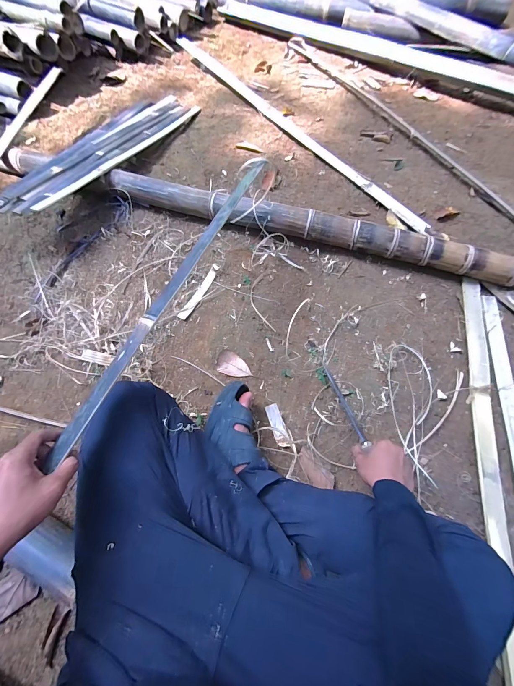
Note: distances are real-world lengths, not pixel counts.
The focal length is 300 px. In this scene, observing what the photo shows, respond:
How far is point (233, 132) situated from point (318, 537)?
1380 mm

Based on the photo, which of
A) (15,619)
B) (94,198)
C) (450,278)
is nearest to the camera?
(15,619)

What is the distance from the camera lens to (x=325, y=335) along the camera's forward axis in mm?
786

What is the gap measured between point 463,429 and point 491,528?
0.632ft

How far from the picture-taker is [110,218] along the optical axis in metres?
0.968

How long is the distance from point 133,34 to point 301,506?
2084mm

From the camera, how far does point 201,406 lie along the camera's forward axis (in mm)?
725

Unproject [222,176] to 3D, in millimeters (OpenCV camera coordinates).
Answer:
(-124, -595, 1064)

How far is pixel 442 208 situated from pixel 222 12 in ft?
6.432

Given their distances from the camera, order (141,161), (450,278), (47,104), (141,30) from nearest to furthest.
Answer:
(450,278) → (141,161) → (47,104) → (141,30)

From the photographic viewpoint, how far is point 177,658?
330 mm

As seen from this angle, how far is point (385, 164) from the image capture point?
110.3 centimetres

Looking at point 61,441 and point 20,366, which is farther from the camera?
point 20,366

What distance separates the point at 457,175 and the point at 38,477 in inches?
56.29

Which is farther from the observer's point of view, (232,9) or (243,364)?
(232,9)

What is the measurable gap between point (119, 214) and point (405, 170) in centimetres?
102.0

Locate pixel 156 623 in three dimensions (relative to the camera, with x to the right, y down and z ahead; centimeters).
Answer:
(-12.1, 33.8, 35.9)

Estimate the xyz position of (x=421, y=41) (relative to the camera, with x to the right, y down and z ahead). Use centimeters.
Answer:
(83.5, -153.0, 151.5)

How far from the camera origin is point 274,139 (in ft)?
3.875

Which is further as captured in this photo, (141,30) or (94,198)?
(141,30)

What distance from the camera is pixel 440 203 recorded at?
1.015 metres

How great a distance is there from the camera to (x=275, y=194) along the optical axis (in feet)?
3.248

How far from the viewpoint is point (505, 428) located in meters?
0.686
